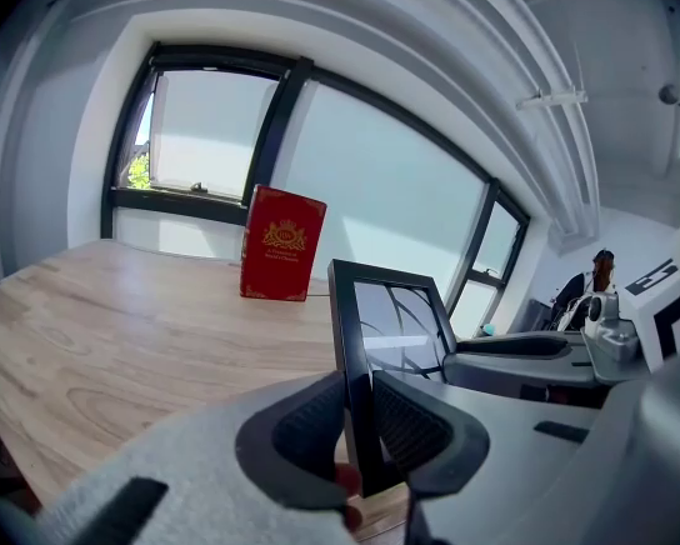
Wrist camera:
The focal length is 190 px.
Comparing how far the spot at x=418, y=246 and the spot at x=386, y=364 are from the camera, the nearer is the spot at x=386, y=364.
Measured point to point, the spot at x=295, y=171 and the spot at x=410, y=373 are one hundred nine centimetres apart.
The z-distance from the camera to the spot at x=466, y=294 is one hundred sixty centimetres.
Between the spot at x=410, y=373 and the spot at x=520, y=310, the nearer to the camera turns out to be the spot at x=410, y=373.
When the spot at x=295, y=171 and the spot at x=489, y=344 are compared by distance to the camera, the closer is the spot at x=489, y=344.
